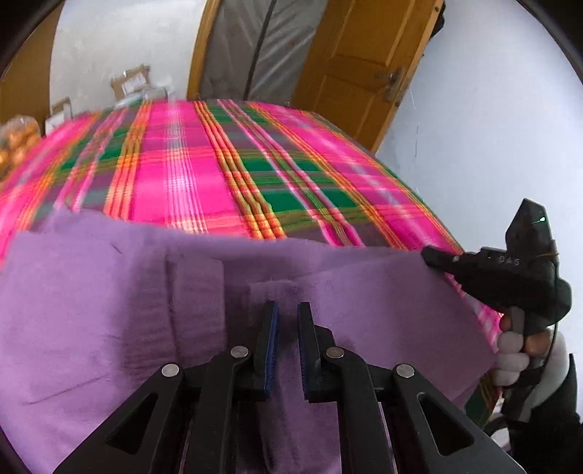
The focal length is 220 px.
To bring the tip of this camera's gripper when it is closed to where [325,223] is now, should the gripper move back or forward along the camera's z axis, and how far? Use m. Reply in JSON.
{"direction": "forward", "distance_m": 0.086}

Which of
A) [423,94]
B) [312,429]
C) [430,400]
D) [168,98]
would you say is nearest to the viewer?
[430,400]

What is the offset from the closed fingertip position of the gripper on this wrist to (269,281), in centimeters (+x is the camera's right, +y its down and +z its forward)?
(-1.3, -1.6, 0.6)

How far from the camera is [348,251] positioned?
17.0cm

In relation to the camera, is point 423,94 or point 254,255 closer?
point 254,255

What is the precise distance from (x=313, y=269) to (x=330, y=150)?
305 mm

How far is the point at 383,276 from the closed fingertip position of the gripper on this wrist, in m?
0.081

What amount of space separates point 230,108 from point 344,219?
401 mm

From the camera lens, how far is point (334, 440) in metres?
0.081

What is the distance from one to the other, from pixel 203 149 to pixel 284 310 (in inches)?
9.47

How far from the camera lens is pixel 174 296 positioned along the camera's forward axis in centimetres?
10.5

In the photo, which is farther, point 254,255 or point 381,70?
point 381,70

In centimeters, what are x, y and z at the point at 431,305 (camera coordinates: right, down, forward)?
(11.9, 4.5, 15.9)

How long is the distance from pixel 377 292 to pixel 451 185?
0.870 meters

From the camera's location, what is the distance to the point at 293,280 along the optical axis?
140 mm

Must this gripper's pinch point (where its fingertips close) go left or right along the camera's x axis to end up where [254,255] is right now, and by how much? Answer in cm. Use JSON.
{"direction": "left", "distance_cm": 2.3}

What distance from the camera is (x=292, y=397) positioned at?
0.093 meters

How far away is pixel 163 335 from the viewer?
91 millimetres

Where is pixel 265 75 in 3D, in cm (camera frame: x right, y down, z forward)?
(-18.7, -130.1, 129.0)

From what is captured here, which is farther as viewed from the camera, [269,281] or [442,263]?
[442,263]

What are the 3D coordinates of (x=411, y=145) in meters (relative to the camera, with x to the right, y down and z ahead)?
(0.548, -0.479, 0.835)

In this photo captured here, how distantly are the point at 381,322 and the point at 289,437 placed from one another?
9.2 centimetres

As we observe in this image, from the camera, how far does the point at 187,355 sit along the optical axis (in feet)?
0.297

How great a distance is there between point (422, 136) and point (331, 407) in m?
1.051

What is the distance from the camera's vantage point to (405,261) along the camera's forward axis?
7.25 inches

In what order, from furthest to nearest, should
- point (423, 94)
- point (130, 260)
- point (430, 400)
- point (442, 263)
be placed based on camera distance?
point (423, 94), point (442, 263), point (130, 260), point (430, 400)

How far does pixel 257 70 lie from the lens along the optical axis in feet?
4.050
